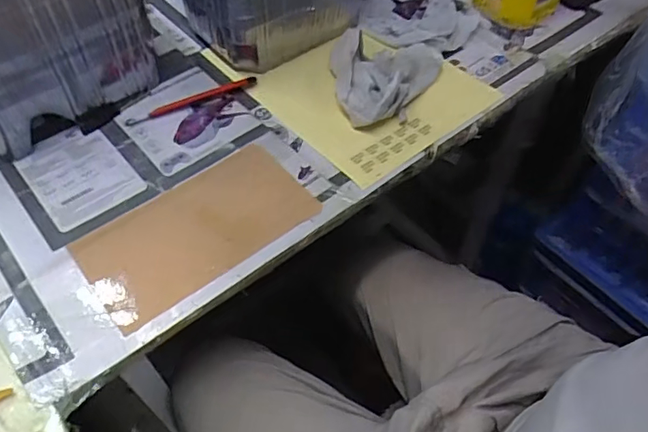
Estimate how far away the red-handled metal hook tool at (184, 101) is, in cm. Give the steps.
Edge pixels: (125, 123), (257, 79)
Real size across the view ≈ 15.2 cm
Apparent size = sqrt((257 - 125)^2 + (123 - 79)^2) = 139 px
Focal length ≈ 520 px
Distance from the camera = focal length * real size / apparent size = 520 * 15.2 / 139 = 56.9 cm
